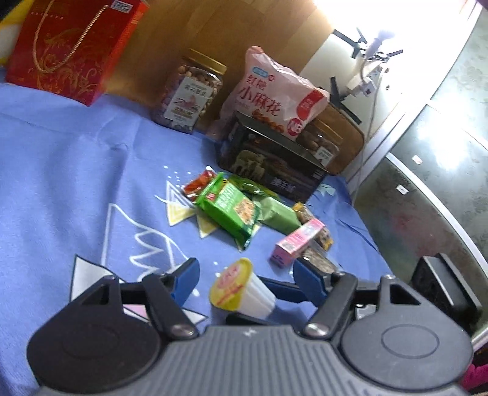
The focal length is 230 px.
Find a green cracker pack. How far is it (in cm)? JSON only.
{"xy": [234, 212], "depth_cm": 25.4}
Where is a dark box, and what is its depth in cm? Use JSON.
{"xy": [255, 151], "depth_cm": 37.5}
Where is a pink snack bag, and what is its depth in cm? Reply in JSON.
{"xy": [270, 94], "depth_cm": 44.2}
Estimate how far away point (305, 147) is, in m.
0.566
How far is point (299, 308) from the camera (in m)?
0.231
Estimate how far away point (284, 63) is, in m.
0.462
